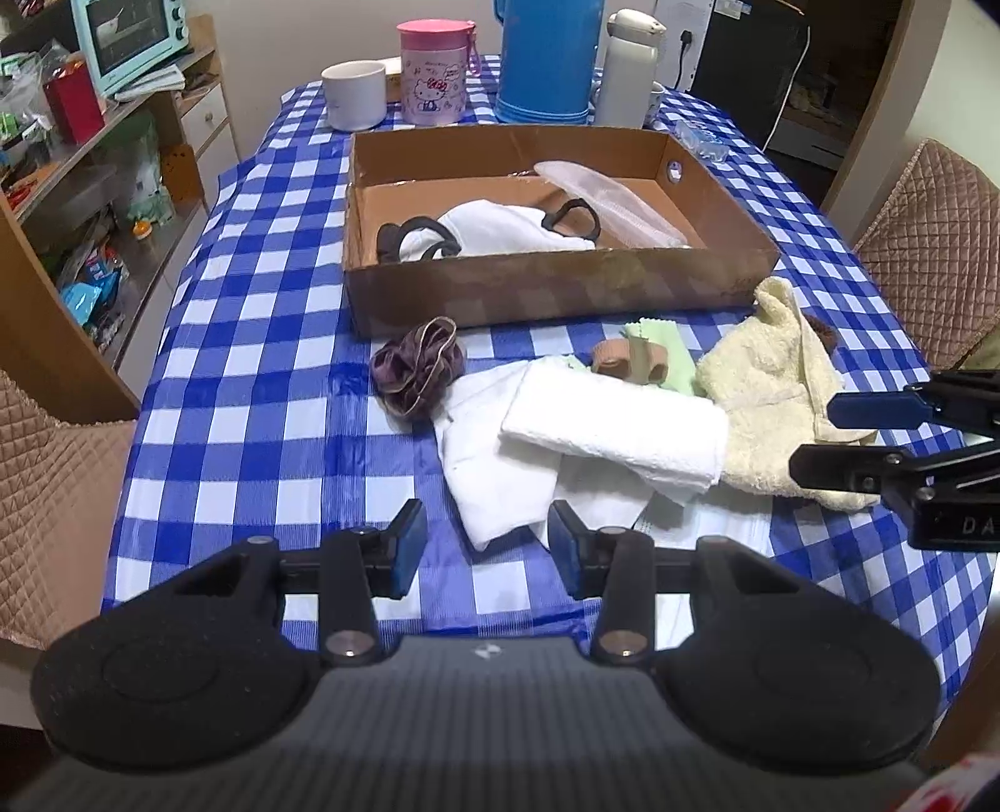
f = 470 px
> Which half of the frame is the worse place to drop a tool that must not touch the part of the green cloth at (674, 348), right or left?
right
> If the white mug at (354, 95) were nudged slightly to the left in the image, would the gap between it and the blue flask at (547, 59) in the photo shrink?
no
